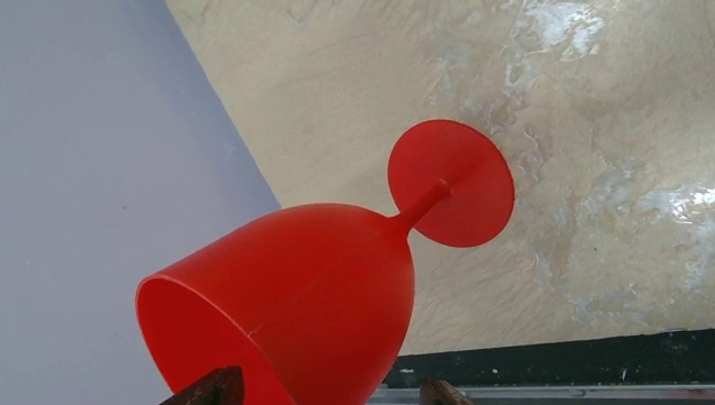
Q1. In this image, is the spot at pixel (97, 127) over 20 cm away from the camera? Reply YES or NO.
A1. YES

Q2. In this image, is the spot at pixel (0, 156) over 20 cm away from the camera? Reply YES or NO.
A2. YES

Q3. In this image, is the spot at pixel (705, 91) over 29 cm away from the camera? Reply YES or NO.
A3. NO

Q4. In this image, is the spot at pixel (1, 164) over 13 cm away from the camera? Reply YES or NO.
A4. YES

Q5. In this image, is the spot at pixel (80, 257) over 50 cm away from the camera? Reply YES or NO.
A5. NO

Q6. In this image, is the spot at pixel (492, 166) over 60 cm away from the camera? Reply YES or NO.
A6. NO

